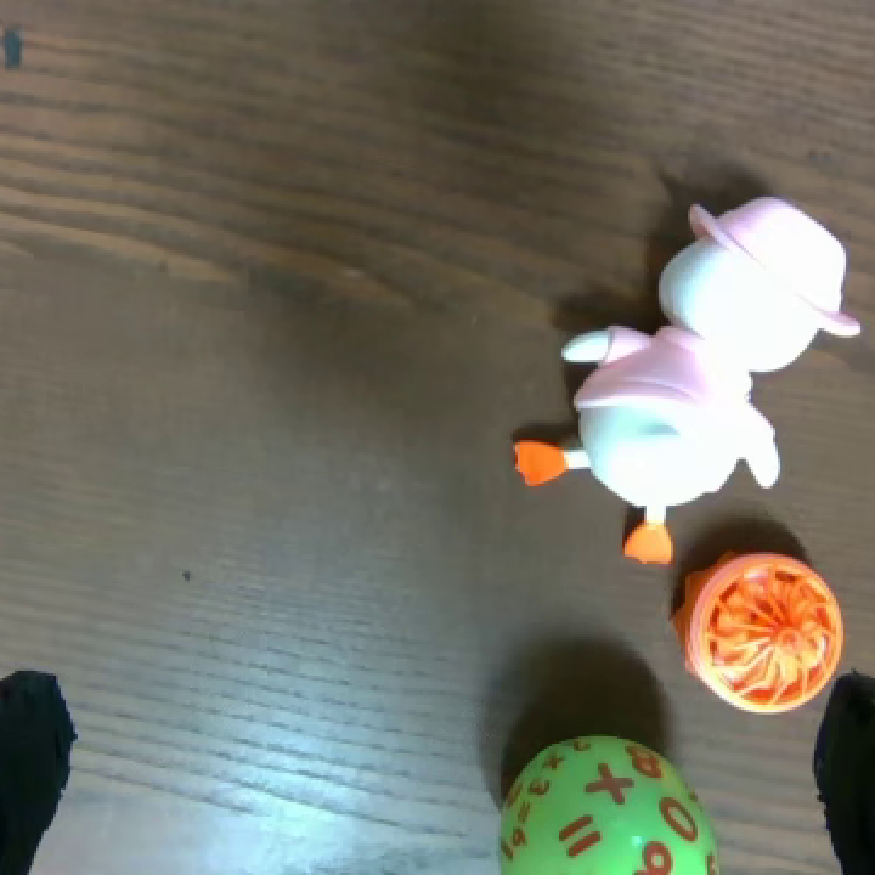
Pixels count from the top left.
Q: Would a small pan to the left move the green ball closer to the edge of the picture?
A: yes
Q: From which side should air be blown at the green ball to move it away from the photo's middle, left or right?
A: left
